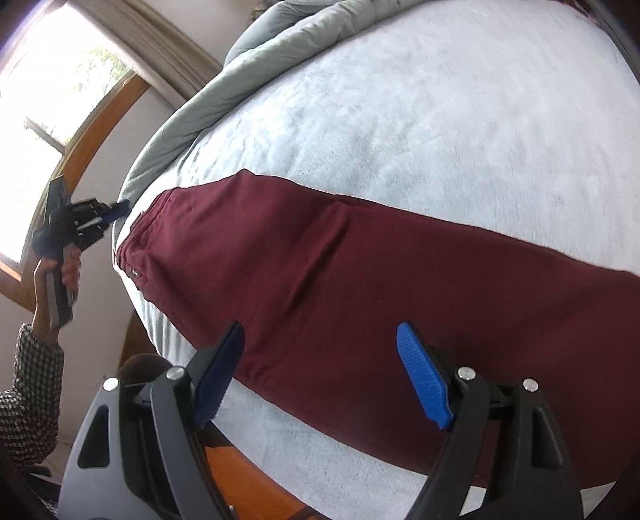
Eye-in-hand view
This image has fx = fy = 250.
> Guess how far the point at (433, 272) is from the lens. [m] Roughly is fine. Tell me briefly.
0.16 metres from the camera.
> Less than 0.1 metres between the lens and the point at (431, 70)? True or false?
False.
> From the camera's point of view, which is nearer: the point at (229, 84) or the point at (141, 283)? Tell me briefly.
That's the point at (141, 283).
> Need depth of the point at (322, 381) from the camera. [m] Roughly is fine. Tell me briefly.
About 0.16 metres.
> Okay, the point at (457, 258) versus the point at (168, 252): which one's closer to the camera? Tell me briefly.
The point at (457, 258) is closer.
